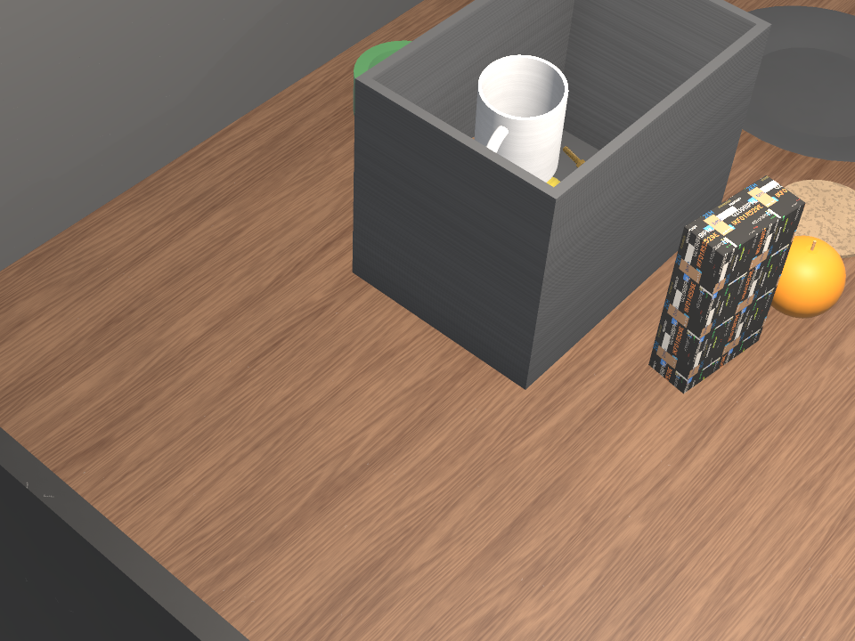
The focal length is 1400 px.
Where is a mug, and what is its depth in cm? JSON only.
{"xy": [523, 98], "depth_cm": 119.2}
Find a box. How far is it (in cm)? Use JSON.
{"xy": [724, 282], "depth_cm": 110.0}
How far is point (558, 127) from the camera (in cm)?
114.3
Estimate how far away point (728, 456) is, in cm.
114.9
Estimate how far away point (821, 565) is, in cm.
108.2
